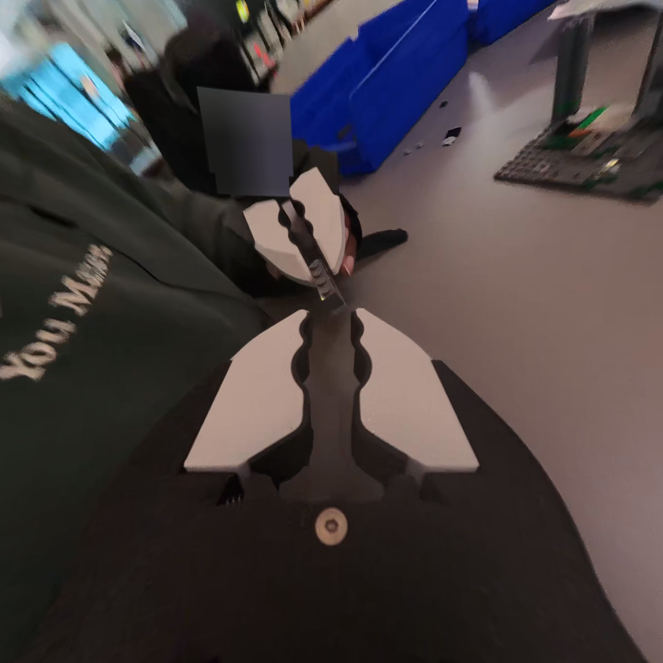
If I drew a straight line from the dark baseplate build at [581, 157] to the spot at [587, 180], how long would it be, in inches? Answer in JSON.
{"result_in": 1.3}
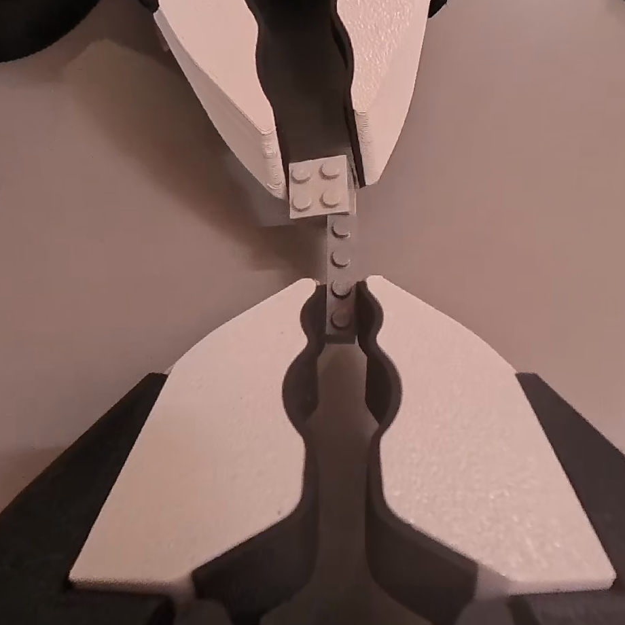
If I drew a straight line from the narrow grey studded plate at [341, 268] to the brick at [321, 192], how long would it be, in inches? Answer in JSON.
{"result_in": 0.8}
